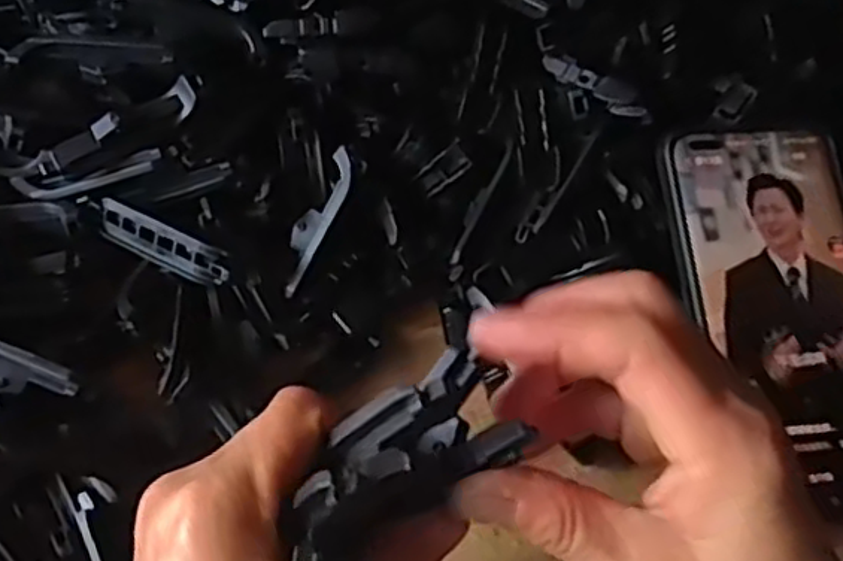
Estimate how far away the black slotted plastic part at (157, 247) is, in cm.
35.4
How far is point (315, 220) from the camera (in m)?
0.369
